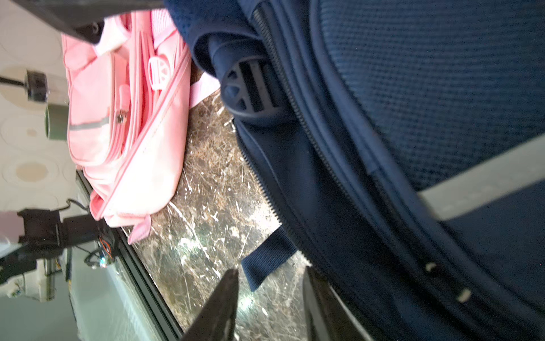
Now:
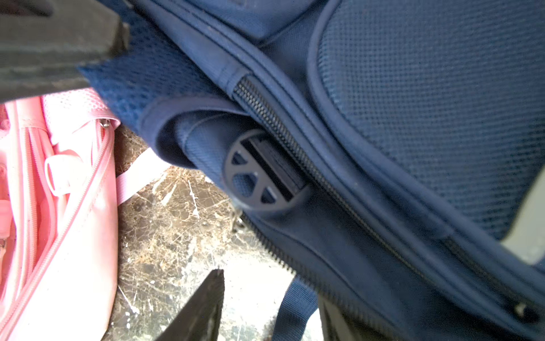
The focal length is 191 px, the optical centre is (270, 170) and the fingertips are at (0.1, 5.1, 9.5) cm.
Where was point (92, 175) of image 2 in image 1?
[173, 77]
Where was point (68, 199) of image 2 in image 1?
[160, 94]
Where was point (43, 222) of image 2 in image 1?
[146, 108]
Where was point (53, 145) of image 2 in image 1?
[155, 49]
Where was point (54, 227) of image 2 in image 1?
[150, 112]
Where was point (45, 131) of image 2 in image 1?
[151, 36]
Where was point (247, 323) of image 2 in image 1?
[256, 227]
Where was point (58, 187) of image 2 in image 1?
[154, 82]
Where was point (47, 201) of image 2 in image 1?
[148, 92]
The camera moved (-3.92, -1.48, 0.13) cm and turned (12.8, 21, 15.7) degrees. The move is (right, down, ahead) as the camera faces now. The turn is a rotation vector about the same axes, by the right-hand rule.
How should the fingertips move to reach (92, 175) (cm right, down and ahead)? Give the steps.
In image 1: (173, 77)
Lens distortion: small
Without the rotation = (173, 77) rotated by (-12.8, -21, -15.7) degrees = (48, 151)
Parallax in x = 48 - 92 = -44 px
Pixels from centre = 48 - 270 = -222 px
Depth = (focal length · move right - pixels from centre · move ahead) / parallax = (191 · (-3.92) - (-222) · 0.13) / (-44) = (-748.72 - (-28.86)) / (-44) = -719.86 / (-44) = 16.4 cm
Right of the camera = (x - centre x) · depth / focal length = (92 - 270) · 16.4 / 191 = -15.3 cm
Down from the camera = (y - centre y) · depth / focal length = (175 - 170) · 16.4 / 191 = 0.4 cm
From the fingertips = (right, down, depth) - fingertips = (-15.3, 0.4, 16.4) - (0.1, 5.1, 9.5) = (-15.4, -4.7, 6.9) cm
Between the fingers? no
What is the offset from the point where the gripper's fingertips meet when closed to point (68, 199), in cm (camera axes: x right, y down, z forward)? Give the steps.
In image 1: (160, 94)
Lens distortion: small
Without the rotation = (160, 94) rotated by (-12.8, -21, -15.7) degrees = (28, 174)
Parallax in x = 28 - 68 = -40 px
Pixels from centre = 28 - 270 = -242 px
Depth = (focal length · move right - pixels from centre · move ahead) / parallax = (191 · (-3.92) - (-242) · 0.13) / (-40) = (-748.72 - (-31.46)) / (-40) = -717.26 / (-40) = 17.9 cm
Right of the camera = (x - centre x) · depth / focal length = (68 - 270) · 17.9 / 191 = -18.9 cm
Down from the camera = (y - centre y) · depth / focal length = (199 - 170) · 17.9 / 191 = 2.7 cm
From the fingertips = (right, down, depth) - fingertips = (-18.9, 2.7, 17.9) - (0.1, 5.1, 9.5) = (-19.0, -2.4, 8.4) cm
Between the fingers? no
